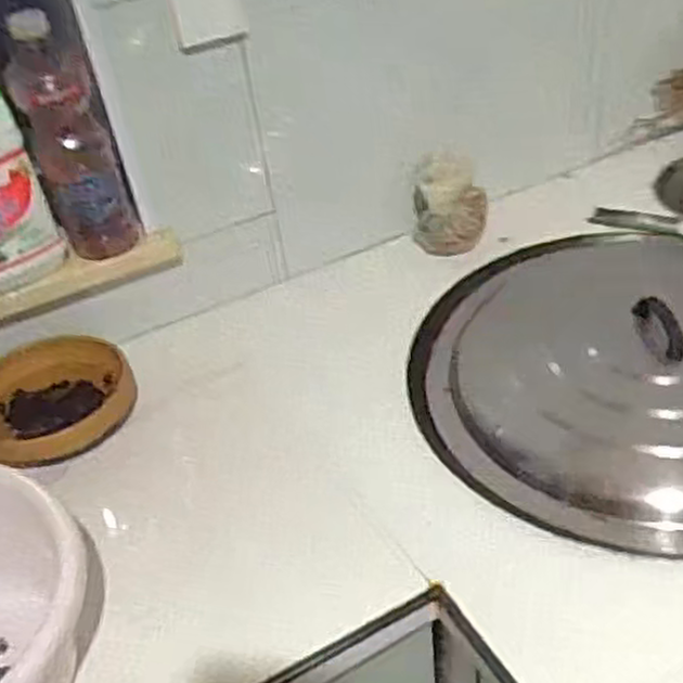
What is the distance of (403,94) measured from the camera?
134.6 cm

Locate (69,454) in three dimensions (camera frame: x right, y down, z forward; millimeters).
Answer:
(-321, 137, 985)

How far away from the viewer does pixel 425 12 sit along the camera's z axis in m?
1.315

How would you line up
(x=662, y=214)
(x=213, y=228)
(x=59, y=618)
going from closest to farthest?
(x=59, y=618) < (x=213, y=228) < (x=662, y=214)

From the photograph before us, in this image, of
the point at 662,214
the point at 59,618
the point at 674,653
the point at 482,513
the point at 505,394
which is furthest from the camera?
the point at 662,214

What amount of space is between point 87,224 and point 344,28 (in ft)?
1.628

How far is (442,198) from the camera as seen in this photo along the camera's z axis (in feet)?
3.911

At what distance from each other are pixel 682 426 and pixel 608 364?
0.114 m

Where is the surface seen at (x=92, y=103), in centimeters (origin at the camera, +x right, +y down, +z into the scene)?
(-28.8, -27.4, 101.3)

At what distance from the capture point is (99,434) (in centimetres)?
101.5

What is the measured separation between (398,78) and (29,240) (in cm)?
63.3

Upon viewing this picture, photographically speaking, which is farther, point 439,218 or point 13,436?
point 439,218

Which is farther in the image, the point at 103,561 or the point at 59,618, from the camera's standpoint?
the point at 103,561

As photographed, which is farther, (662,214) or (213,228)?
(662,214)

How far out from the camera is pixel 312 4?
1224mm

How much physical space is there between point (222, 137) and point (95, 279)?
9.80 inches

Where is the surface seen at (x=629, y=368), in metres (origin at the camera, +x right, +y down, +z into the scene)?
(0.351, 0.033, 0.971)

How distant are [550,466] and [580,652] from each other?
0.847 feet

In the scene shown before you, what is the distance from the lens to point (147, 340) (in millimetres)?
1105

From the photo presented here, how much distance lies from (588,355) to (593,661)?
0.391 metres

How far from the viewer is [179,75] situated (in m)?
1.056

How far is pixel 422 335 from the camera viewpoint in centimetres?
110.9

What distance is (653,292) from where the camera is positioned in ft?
3.272
